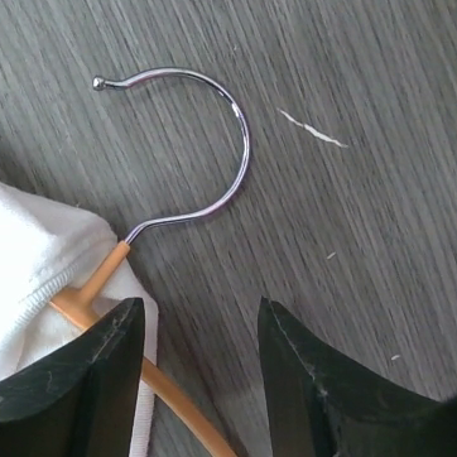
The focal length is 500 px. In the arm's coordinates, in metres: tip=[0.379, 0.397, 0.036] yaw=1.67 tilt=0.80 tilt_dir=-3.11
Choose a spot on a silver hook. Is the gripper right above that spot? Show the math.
Silver hook: at (100, 83)
Going straight down, the gripper lands at: (197, 299)
Offset right in the image ≈ -0.028 m
Offset up in the image ≈ 0.067 m
Image right, in the arm's axes = (cos(yaw), sin(yaw)) = (cos(1.67), sin(1.67)) = (-0.099, 0.995)
Image up, in the arm's axes = (-sin(yaw), cos(yaw)) = (-0.995, -0.099)
Move = offset right × image right + offset up × image up = -0.028 × (-0.099, 0.995) + 0.067 × (-0.995, -0.099) = (-0.064, -0.034) m
Goal = tip + move = (0.379, 0.397) + (-0.064, -0.034) = (0.315, 0.363) m
Distance to move = √((-0.064)² + (-0.034)²) = 0.072 m
Lined up (within 0.02 m)? 0.072 ≥ 0.02, so no
